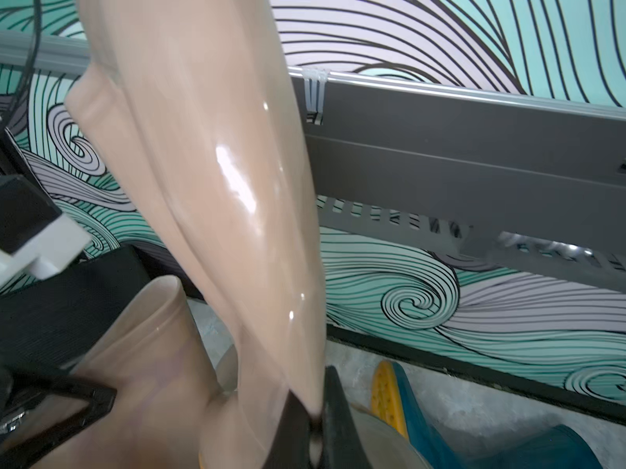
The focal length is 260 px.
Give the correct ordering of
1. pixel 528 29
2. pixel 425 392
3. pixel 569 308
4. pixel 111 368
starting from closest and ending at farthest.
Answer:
1. pixel 111 368
2. pixel 528 29
3. pixel 569 308
4. pixel 425 392

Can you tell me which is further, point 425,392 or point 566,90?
point 425,392

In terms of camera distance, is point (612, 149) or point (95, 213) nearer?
point (612, 149)

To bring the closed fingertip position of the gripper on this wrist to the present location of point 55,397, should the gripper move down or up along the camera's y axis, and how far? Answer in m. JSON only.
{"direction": "down", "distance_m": 0.042}

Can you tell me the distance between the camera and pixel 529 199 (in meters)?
0.14

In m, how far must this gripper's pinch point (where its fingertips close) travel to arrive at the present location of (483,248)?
0.14

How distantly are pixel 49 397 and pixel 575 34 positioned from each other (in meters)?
0.44

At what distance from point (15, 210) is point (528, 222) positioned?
27.4 centimetres

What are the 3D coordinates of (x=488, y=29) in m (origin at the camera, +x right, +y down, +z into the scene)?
(0.147, -0.160, 0.221)

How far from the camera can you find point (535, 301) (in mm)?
379

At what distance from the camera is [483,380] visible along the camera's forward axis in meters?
0.47

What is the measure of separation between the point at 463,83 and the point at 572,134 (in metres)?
0.10

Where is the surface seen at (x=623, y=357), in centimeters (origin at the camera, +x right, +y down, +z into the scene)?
(45.6, 17.0, 39.1)

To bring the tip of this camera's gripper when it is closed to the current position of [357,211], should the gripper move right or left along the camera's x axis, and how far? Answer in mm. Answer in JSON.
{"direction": "right", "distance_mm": 33}

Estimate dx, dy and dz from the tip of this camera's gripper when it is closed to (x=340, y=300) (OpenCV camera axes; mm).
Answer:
(50, 63, 387)

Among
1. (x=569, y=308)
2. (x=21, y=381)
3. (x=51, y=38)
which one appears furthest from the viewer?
(x=569, y=308)

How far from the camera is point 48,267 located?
14.2 cm

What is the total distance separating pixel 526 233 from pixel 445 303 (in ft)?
0.99

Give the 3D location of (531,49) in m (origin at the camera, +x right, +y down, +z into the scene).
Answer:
(0.183, -0.146, 0.221)

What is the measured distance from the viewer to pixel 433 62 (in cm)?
24.2

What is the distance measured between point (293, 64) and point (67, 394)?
30.4 cm

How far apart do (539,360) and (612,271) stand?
14.61 inches

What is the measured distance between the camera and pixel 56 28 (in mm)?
309

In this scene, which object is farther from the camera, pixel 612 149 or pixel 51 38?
pixel 51 38

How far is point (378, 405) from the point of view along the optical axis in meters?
0.38

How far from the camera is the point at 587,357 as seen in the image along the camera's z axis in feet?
1.34

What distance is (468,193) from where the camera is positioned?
0.491 ft
